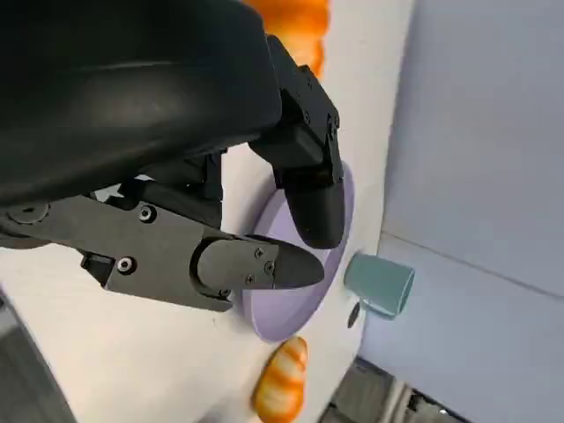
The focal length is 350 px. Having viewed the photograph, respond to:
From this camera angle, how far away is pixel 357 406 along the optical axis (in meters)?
2.867

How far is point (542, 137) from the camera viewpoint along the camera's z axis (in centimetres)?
44.3

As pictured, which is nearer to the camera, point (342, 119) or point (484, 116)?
point (342, 119)

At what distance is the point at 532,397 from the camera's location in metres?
0.608

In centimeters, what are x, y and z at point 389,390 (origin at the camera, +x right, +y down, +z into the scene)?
(38.2, 66.3, 127.7)

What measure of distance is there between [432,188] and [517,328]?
0.277 metres

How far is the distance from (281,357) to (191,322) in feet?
0.591

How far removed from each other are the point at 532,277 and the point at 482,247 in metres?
0.081

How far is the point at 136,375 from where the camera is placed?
23.3 cm

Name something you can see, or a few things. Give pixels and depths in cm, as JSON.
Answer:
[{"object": "plate", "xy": [284, 311], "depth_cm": 39.0}, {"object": "mug", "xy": [380, 283], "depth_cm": 52.5}]

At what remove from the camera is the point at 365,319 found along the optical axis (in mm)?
780

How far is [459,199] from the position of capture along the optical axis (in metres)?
0.545

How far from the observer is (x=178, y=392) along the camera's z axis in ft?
0.914

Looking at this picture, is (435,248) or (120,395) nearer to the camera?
(120,395)

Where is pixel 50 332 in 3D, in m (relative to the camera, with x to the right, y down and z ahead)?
(-0.118, 0.060, 0.172)

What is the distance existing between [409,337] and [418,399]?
2.237m

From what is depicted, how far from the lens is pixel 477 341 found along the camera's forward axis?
63.2 cm

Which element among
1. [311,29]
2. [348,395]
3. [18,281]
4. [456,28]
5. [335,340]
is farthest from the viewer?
[348,395]
